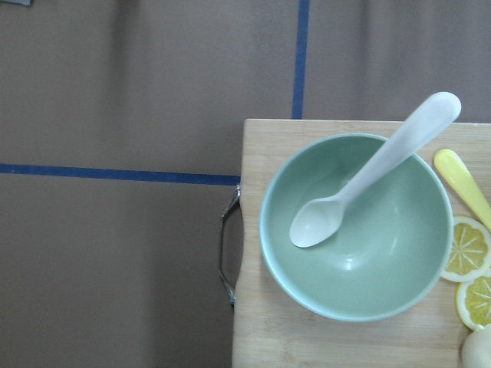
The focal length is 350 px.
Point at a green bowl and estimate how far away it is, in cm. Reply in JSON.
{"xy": [369, 272], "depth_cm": 29.3}
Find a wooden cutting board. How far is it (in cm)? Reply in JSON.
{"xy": [277, 333], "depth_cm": 33.0}
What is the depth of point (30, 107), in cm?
36.7
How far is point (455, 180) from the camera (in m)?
0.32
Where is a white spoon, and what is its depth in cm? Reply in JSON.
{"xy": [317, 220], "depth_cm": 29.6}
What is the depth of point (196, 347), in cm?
35.0
